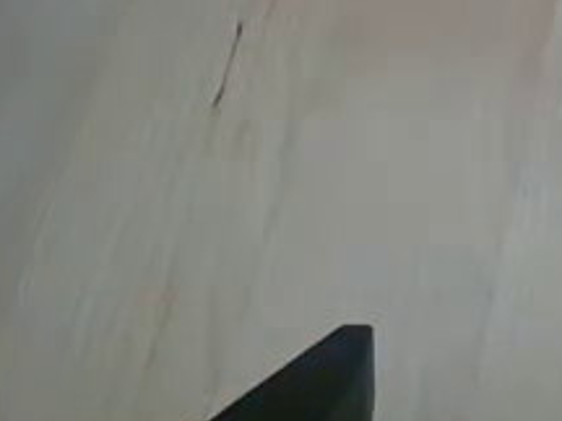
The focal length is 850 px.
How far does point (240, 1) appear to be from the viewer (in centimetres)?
19.8

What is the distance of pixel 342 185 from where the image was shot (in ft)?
0.57

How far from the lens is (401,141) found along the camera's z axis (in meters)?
0.18

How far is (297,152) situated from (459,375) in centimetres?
5.8

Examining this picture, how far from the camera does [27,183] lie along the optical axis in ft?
0.62

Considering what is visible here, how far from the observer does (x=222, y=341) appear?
0.17 m

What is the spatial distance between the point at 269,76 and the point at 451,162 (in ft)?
0.15

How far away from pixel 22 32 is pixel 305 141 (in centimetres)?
7.5

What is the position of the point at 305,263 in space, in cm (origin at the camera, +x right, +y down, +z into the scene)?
(0.6, 1.1, 17.0)

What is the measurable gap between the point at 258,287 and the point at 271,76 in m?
0.05

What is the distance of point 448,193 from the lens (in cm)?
16.9

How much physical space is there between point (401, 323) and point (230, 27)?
0.08 meters

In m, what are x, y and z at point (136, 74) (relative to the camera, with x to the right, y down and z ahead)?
(-0.031, -0.031, 0.196)

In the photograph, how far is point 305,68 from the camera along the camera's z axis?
18.7 centimetres

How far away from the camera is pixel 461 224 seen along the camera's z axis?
16.6cm

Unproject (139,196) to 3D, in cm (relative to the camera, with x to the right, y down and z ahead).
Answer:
(-2.9, -0.3, 18.3)

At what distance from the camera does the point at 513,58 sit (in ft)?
0.58
